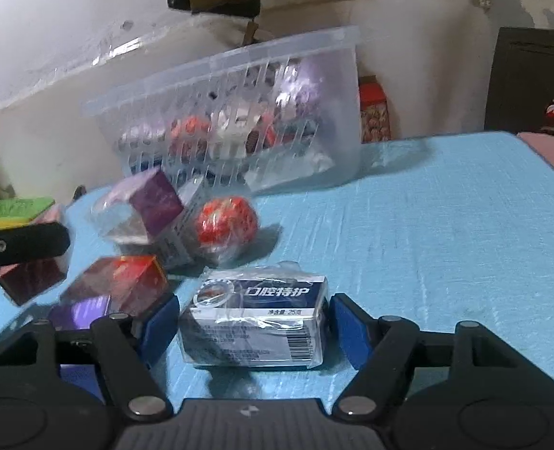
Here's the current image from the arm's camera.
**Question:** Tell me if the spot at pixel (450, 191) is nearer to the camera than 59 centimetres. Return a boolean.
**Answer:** true

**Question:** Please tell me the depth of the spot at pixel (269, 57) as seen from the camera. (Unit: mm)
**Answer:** around 233 millimetres

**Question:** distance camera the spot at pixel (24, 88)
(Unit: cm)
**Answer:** around 85.7 centimetres

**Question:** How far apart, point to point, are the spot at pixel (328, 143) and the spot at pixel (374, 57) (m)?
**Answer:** around 0.843 metres

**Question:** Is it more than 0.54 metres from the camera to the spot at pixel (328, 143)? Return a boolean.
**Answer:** false

